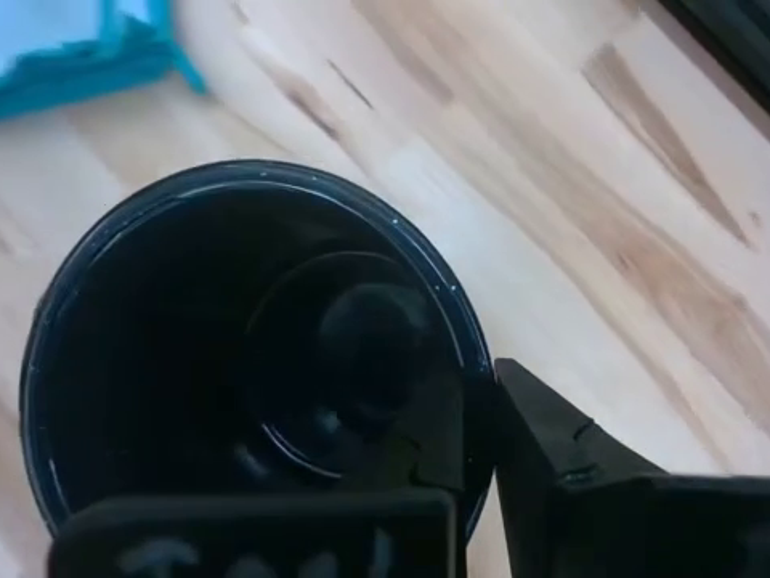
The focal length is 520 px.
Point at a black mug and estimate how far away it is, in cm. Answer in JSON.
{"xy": [255, 313], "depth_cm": 15.6}
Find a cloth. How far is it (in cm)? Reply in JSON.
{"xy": [26, 55], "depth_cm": 20.5}
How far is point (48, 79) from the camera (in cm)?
21.2
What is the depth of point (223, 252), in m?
0.135
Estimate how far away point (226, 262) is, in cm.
13.9
